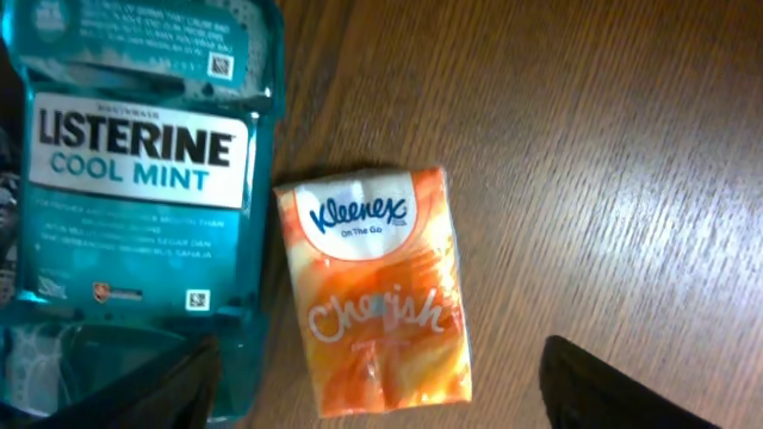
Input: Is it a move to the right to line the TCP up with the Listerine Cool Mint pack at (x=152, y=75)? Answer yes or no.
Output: No.
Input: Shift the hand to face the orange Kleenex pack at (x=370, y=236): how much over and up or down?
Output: Left: 0.1 inches, up: 0.7 inches.
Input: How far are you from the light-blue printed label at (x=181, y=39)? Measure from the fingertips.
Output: Roughly 3.7 inches.
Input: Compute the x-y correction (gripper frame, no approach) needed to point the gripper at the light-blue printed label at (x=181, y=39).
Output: Left: 2.0 inches, up: 2.8 inches.
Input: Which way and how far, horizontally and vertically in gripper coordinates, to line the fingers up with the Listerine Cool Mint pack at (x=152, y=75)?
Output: Left: 2.3 inches, up: 2.4 inches.
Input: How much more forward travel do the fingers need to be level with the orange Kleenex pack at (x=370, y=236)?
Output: Roughly 1.2 inches.
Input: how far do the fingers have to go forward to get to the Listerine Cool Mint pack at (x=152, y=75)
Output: Roughly 1.3 inches.
